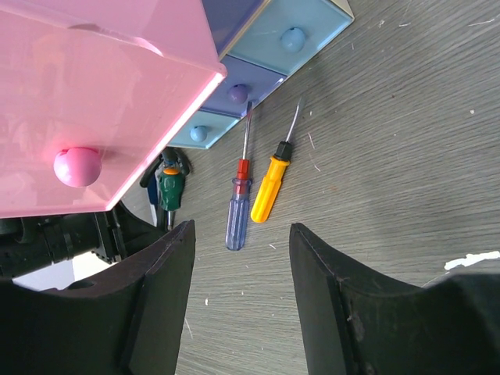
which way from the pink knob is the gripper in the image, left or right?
right
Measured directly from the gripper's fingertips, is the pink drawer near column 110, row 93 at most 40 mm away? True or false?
False.
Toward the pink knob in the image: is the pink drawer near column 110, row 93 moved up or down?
down
